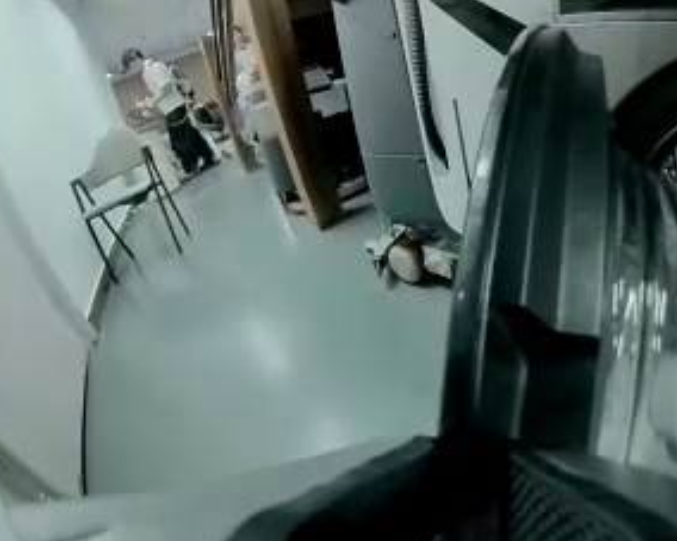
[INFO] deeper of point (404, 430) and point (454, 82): point (404, 430)
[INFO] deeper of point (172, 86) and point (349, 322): point (172, 86)
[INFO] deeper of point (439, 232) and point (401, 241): point (401, 241)
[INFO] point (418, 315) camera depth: 107.9 centimeters
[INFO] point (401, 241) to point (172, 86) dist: 375.8 centimeters
